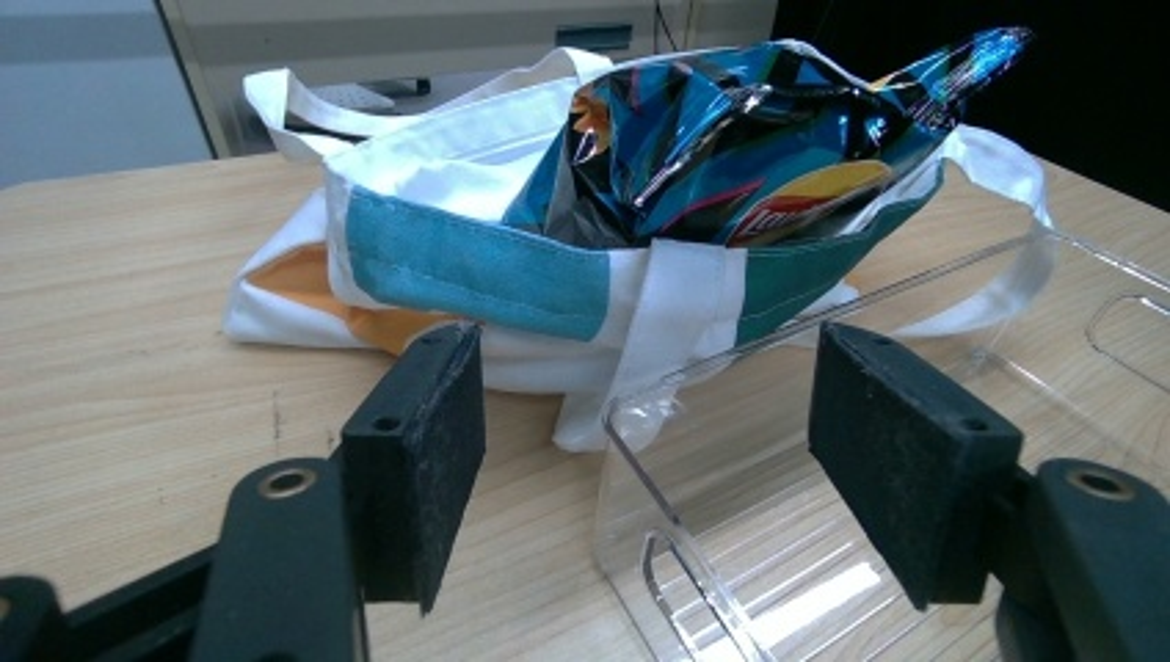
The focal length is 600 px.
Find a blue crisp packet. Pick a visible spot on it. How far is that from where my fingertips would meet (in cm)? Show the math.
Where the fingertips would meet: pixel (636, 371), depth ≈ 11.4 cm
Blue crisp packet: pixel (729, 144), depth ≈ 17.1 cm
Forward = object depth - fingertip depth = 17.1 - 11.4 = 5.7 cm
Right of the fingertips ≈ 3.2 cm
Down from the fingertips ≈ -6.1 cm
Total distance = √(forward² + right² + down²) = √(5.7² + 3.2² + (-6.1)²) = 8.9 cm
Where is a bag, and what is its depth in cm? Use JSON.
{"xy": [395, 257], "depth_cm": 19.8}
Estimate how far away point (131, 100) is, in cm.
115.5
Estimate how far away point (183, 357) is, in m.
0.292
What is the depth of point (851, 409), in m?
0.089
